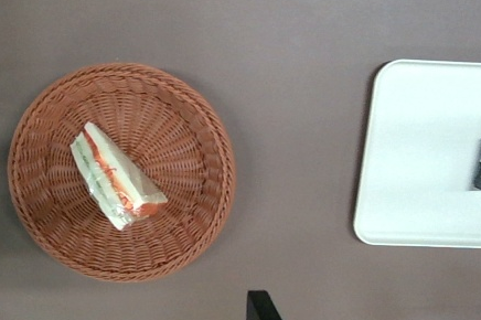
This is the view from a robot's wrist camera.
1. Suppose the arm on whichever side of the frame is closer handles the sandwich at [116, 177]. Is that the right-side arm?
No.
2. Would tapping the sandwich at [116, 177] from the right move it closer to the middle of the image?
No.
